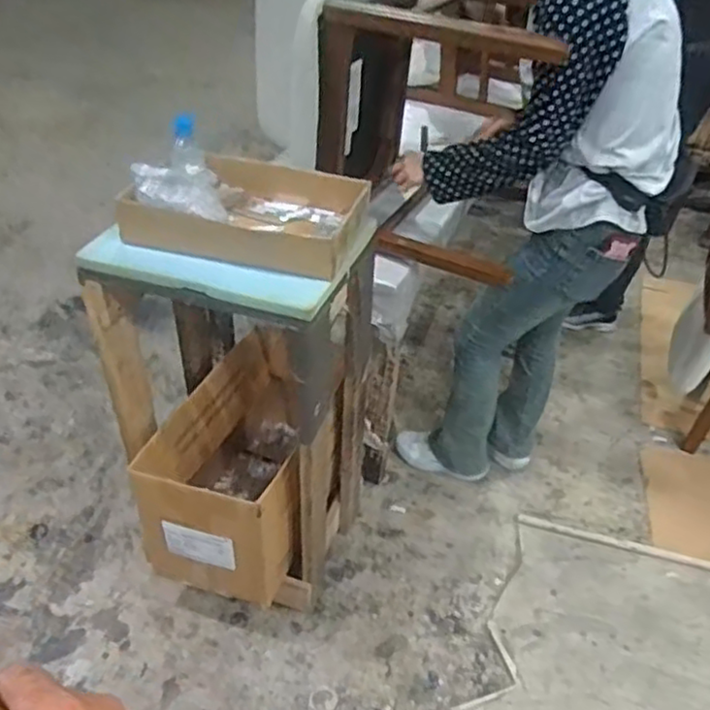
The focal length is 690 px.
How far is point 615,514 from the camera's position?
6.056 feet

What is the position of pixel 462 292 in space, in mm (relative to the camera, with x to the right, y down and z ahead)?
(425, -242, 2716)

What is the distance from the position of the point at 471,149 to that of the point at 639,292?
5.401 feet

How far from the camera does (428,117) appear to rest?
7.459 ft

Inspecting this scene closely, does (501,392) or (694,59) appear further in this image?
(694,59)

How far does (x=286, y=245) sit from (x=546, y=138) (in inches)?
21.17

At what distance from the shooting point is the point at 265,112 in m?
1.912

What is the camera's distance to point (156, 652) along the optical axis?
57.81 inches

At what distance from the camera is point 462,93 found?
2.357m

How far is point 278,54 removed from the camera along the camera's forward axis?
6.118ft

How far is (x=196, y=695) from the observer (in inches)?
54.25

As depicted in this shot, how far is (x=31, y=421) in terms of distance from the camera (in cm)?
203.7

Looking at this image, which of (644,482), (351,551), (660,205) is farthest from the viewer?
(644,482)

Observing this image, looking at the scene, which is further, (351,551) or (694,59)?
(694,59)

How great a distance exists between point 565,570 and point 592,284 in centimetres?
72.1

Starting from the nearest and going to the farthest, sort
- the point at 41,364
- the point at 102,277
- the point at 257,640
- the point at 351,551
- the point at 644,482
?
the point at 102,277
the point at 257,640
the point at 351,551
the point at 644,482
the point at 41,364

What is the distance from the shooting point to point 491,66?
7.365ft

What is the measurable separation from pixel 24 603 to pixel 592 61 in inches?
62.52

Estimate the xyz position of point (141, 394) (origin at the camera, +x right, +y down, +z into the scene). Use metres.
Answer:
(-0.417, 0.080, 1.364)

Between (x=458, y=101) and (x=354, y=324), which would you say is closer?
(x=354, y=324)

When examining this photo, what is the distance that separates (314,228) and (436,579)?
918 mm

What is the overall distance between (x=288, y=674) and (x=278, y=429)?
2.123 feet

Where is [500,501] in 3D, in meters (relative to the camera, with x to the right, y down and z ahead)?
(0.403, 0.408, 1.852)
